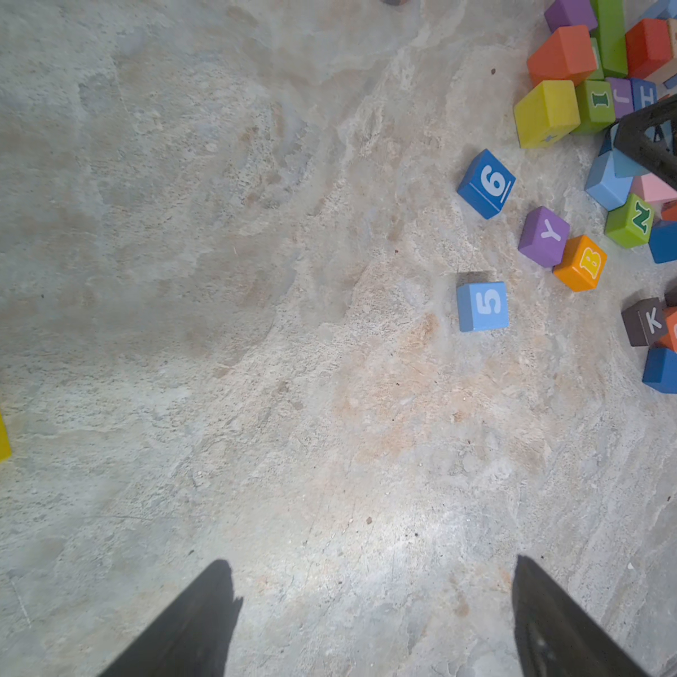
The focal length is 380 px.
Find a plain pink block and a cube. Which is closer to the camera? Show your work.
Plain pink block: at (649, 191), depth ≈ 31.4 cm
Cube: at (544, 238), depth ≈ 27.2 cm
Comparison: 27.2 < 31.4
Closer to the camera: cube
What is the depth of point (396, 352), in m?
0.24
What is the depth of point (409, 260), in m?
0.25
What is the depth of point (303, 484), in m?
0.22
